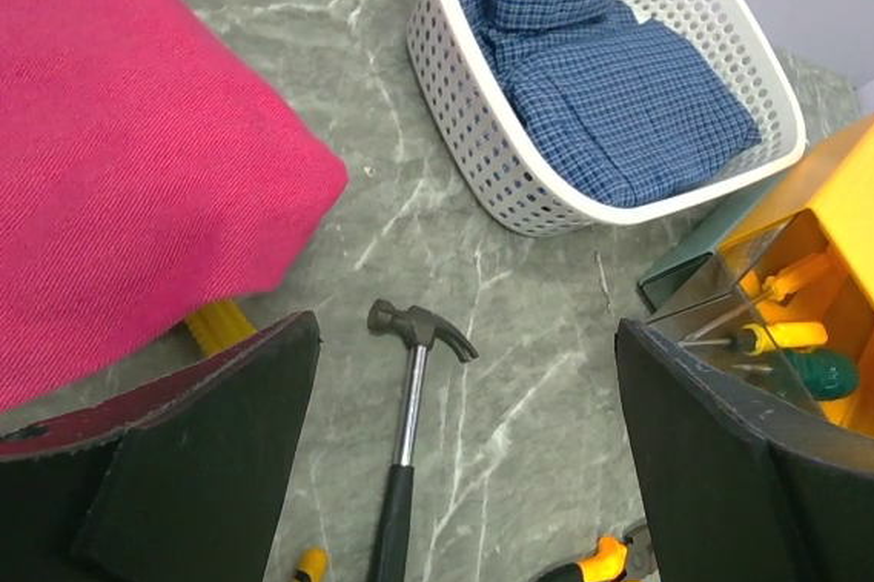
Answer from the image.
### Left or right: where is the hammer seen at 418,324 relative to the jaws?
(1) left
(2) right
1

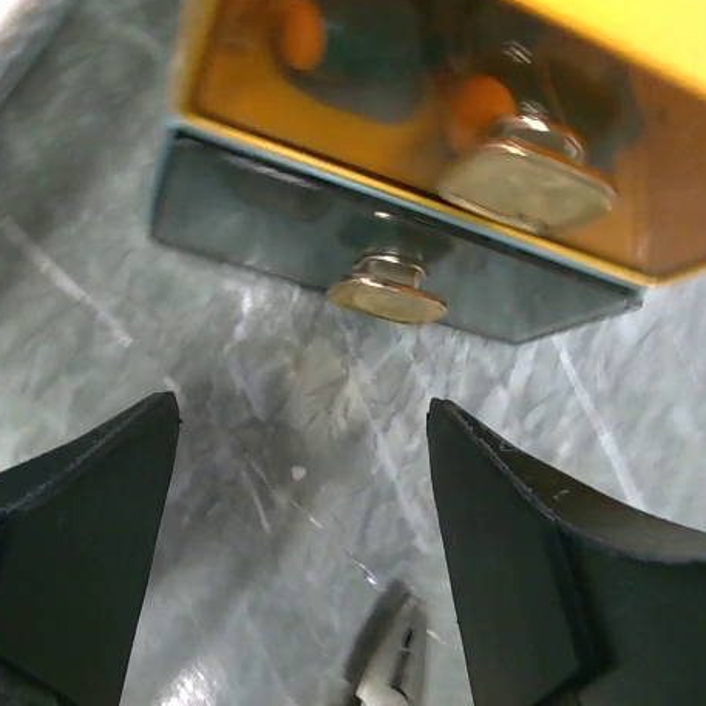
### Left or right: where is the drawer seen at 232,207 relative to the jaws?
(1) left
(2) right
1

